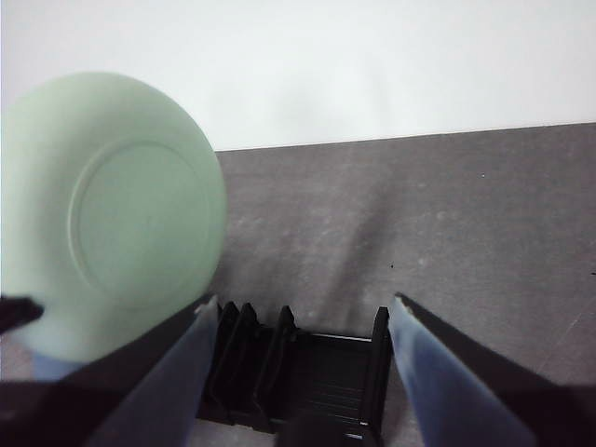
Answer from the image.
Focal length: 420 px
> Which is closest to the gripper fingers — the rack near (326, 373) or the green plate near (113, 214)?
the green plate
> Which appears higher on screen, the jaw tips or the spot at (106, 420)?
the jaw tips
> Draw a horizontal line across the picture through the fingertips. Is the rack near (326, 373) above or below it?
below
